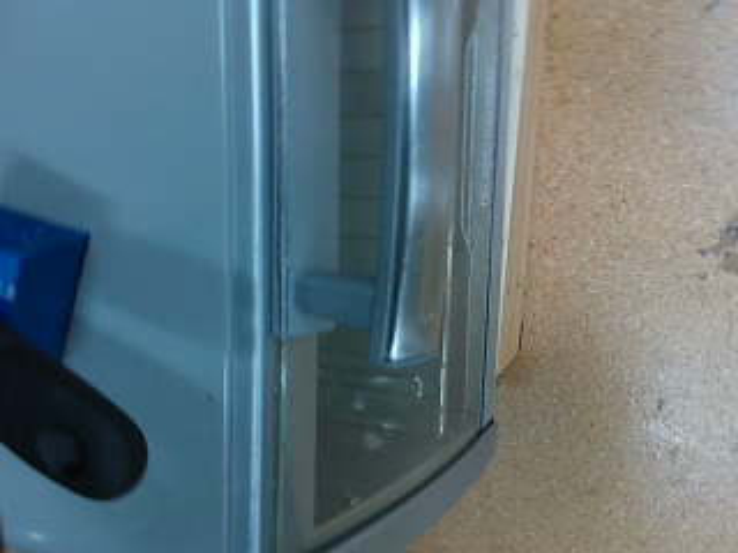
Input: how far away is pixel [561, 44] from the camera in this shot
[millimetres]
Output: approx. 401 millimetres
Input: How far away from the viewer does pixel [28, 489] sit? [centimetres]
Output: approx. 24.7 centimetres
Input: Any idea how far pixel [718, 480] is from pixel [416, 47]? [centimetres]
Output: approx. 33.7 centimetres
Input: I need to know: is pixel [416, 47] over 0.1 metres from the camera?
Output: yes
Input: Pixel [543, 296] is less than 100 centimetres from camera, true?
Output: yes
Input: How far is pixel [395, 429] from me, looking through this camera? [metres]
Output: approx. 0.321 metres
